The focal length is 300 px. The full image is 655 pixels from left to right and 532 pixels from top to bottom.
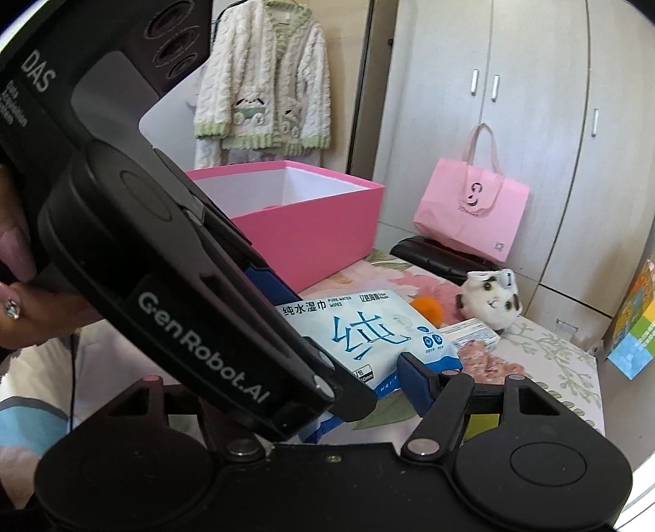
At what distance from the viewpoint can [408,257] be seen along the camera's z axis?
2.945 ft

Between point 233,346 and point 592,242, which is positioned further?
point 592,242

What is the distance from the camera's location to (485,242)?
79.5 cm

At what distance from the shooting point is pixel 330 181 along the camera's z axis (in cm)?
46.7

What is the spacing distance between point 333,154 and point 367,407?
1.300 m

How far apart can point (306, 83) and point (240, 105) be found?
302mm

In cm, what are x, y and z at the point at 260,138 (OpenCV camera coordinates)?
(-25.6, -54.3, 96.7)

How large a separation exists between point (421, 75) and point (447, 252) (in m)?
0.626

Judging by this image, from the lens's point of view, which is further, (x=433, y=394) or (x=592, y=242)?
(x=592, y=242)

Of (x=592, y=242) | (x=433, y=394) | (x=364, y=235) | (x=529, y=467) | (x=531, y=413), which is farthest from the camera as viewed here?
(x=592, y=242)

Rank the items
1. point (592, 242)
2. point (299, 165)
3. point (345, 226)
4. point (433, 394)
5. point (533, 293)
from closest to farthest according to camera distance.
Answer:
point (433, 394) → point (345, 226) → point (299, 165) → point (592, 242) → point (533, 293)

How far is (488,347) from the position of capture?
283 mm

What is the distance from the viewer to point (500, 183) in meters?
0.773

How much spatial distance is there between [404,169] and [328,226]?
79.8 centimetres

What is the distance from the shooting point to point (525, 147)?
0.738m

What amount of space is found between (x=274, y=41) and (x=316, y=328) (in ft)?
3.787

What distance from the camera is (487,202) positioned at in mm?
793

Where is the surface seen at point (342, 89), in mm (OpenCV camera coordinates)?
(40, -861, 1095)

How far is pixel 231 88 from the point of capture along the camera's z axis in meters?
0.820

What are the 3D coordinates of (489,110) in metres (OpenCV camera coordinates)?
(0.503, -0.578, 0.755)

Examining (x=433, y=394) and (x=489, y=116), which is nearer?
(x=433, y=394)

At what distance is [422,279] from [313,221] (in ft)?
0.640

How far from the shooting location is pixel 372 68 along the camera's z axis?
1.029 meters
